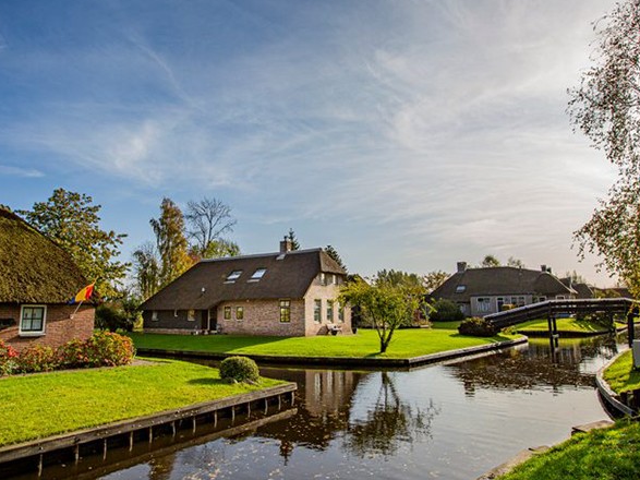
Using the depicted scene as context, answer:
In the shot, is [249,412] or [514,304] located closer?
[249,412]

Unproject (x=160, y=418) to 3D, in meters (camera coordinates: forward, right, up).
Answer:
(10.81, -3.82, -4.28)

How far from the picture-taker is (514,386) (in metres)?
16.9

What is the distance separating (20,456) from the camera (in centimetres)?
824

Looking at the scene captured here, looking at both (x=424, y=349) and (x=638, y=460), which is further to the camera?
(x=424, y=349)

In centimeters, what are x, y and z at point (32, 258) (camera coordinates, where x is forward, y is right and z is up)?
(1742, -1119, -70)

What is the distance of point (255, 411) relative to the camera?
13.6 meters

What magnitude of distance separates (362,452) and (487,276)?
50893mm

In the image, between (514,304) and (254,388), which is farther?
(514,304)

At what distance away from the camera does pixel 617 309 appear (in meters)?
33.0

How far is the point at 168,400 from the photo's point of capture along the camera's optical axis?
12.0 m

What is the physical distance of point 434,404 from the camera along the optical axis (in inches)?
556

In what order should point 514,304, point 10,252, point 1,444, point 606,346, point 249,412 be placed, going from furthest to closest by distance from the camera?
1. point 514,304
2. point 606,346
3. point 10,252
4. point 249,412
5. point 1,444

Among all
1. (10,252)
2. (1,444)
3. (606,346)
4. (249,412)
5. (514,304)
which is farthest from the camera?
(514,304)

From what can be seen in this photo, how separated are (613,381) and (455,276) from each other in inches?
1805

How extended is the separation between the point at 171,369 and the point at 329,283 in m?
20.3

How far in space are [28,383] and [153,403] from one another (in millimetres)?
4047

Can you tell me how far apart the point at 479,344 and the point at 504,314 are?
8.36m

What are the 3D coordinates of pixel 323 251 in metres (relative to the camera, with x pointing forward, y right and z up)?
(36.23, 0.24, -0.92)

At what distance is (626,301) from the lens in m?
31.5

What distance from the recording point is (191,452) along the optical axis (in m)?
9.90

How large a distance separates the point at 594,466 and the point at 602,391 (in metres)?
8.62

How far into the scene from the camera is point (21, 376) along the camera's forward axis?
13.7m
